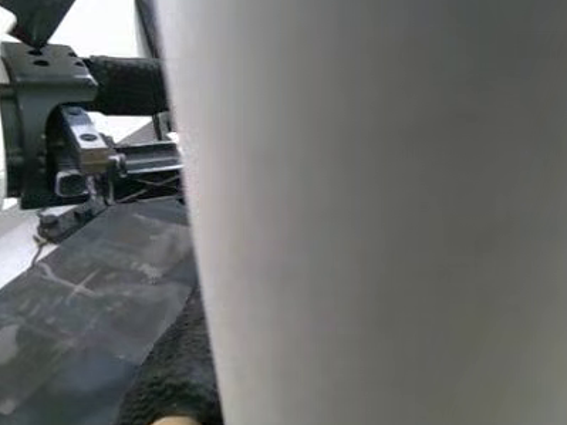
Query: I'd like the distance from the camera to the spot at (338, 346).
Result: Approx. 5.0 centimetres.
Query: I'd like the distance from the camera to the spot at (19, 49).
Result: Approx. 19.7 centimetres.
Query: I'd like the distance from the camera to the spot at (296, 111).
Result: Approx. 4.4 centimetres.
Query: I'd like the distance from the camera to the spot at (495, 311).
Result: Approx. 4.5 centimetres.
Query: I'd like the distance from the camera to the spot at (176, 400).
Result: Approx. 6.8 centimetres.
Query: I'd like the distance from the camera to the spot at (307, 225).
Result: Approx. 4.7 centimetres.
